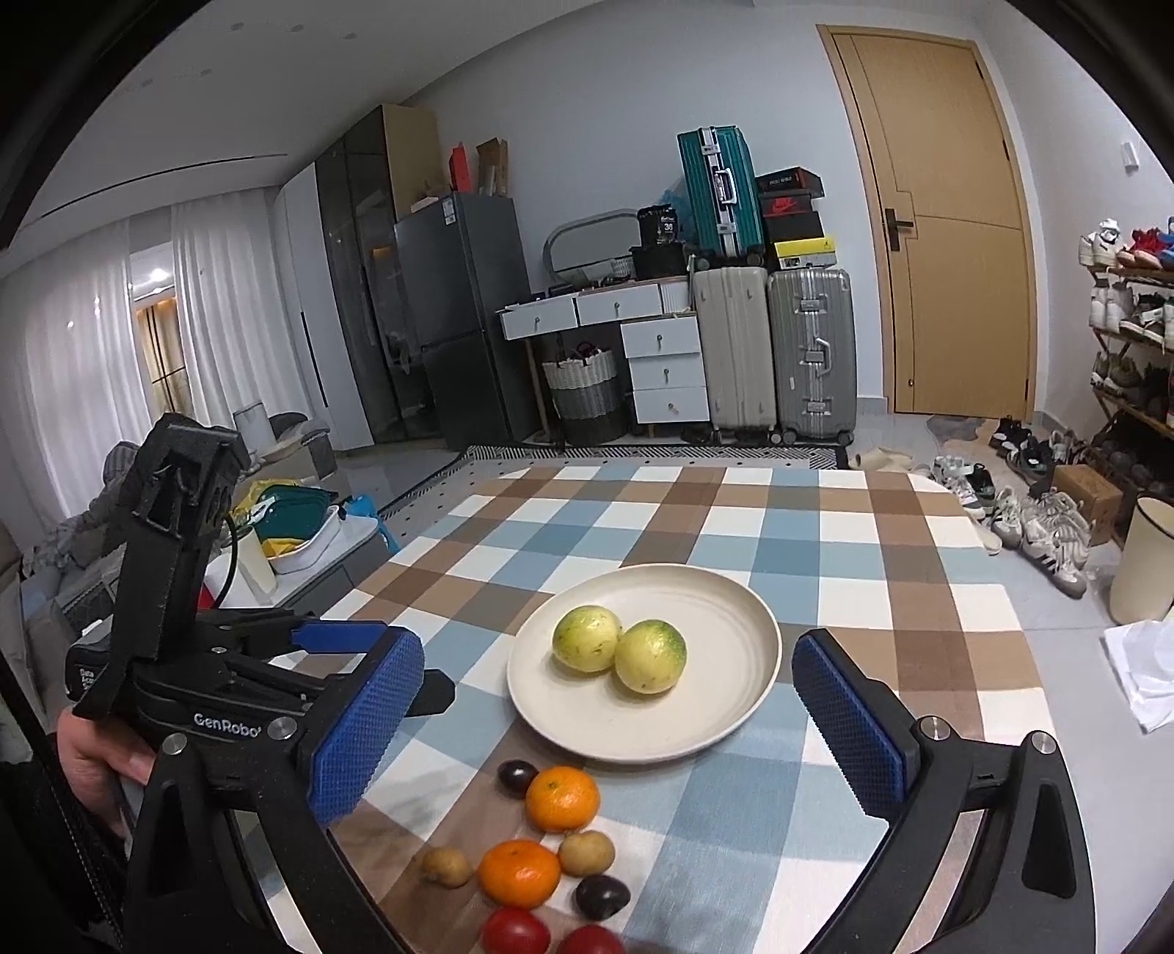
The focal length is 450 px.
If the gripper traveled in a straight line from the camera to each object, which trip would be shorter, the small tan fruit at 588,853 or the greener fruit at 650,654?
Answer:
the small tan fruit
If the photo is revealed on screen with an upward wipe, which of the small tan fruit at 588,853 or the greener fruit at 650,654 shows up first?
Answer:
the small tan fruit
